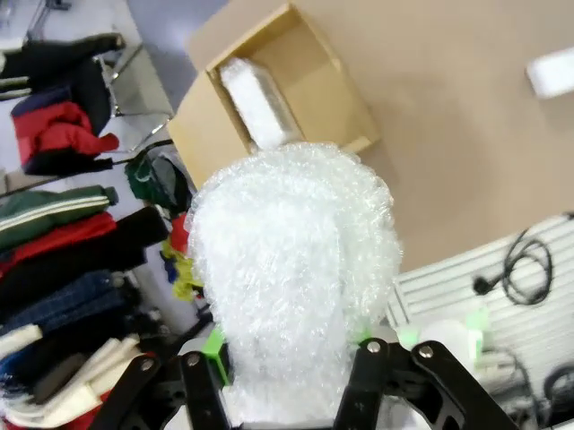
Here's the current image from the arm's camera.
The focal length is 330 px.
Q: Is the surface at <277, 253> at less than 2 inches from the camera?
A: No
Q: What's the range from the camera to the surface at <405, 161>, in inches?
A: 19.5
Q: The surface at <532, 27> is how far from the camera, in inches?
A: 13.2
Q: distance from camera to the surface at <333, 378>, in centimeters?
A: 11.4
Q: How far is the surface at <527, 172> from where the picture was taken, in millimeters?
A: 415
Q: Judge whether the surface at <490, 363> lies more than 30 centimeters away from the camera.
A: Yes
